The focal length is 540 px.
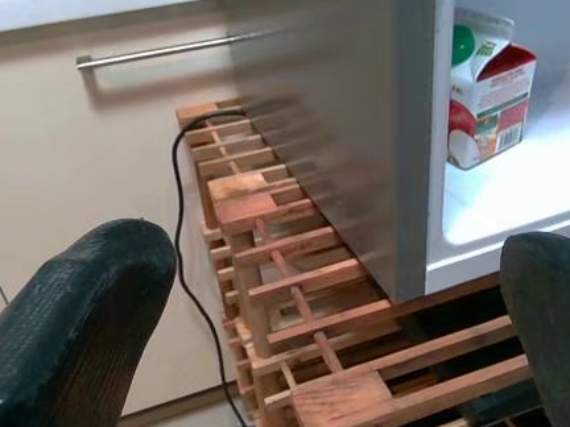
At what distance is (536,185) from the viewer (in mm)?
383

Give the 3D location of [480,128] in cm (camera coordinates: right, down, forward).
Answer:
(14.3, -6.2, 38.8)

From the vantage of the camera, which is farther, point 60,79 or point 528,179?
point 60,79

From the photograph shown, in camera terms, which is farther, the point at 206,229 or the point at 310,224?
the point at 206,229

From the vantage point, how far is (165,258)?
0.096m

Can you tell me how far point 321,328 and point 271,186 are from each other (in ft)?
0.591

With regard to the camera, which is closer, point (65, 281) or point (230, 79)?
point (65, 281)

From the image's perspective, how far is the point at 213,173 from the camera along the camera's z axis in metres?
0.550

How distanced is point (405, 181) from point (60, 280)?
0.815 feet

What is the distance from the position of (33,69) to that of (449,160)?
0.472 metres

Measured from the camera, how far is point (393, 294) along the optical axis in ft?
1.124

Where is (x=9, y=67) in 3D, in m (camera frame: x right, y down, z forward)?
(-0.310, -0.164, 0.597)

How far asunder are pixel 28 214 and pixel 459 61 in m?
0.564

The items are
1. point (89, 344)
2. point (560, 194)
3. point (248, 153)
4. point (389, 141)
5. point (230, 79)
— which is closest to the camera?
point (89, 344)

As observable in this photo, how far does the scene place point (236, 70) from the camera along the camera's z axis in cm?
64.4

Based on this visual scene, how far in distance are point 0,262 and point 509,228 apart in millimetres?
643

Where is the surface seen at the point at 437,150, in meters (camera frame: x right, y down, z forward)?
(0.083, -0.035, 0.292)

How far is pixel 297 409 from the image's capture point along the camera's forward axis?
0.963ft

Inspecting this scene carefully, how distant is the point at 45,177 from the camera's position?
0.670 meters

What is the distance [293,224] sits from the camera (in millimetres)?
454

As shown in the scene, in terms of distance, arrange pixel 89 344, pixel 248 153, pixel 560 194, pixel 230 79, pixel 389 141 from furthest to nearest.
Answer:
pixel 230 79
pixel 248 153
pixel 560 194
pixel 389 141
pixel 89 344

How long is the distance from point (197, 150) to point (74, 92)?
17.5 cm

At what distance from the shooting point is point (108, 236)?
8.5cm
